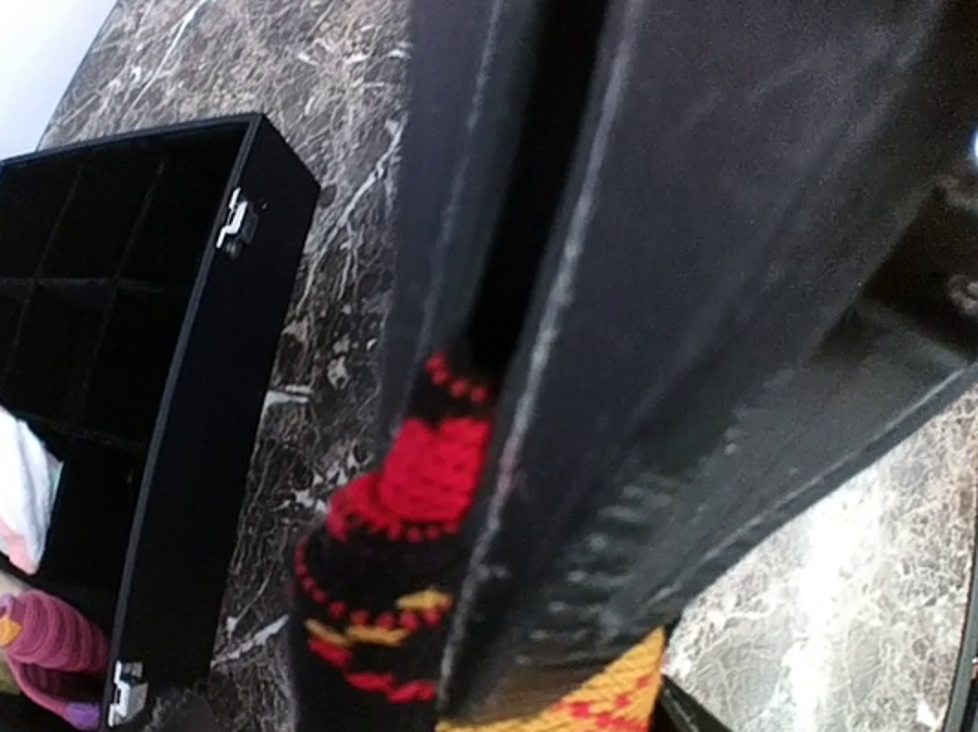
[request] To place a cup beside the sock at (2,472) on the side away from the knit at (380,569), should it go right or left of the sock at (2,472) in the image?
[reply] left
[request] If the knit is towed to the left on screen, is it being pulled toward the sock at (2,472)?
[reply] yes
